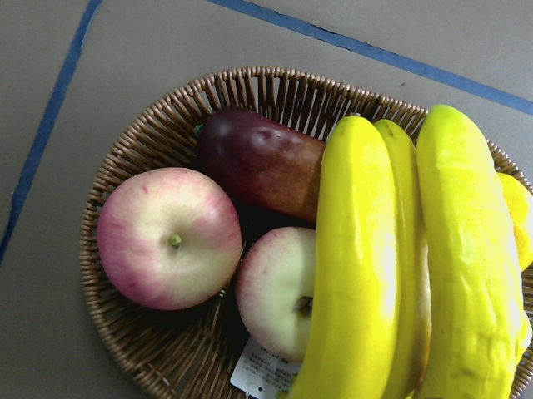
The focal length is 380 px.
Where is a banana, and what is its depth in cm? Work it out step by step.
Location: (346, 363)
Endpoints: (316, 256), (395, 268)
Size in pixels = √((395 − 316)² + (268 − 256)²) = 80 px
Physical size ≈ 3.8 cm
Depth = focal length × physical size ÷ size in pixels = 380 × 3.8 ÷ 80 = 18.1 cm
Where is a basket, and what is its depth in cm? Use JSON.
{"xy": [180, 353], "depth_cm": 25.8}
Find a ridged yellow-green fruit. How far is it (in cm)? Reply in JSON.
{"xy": [480, 323], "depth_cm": 16.9}
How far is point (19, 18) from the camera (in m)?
0.287
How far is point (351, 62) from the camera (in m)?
0.300
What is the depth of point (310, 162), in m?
0.232
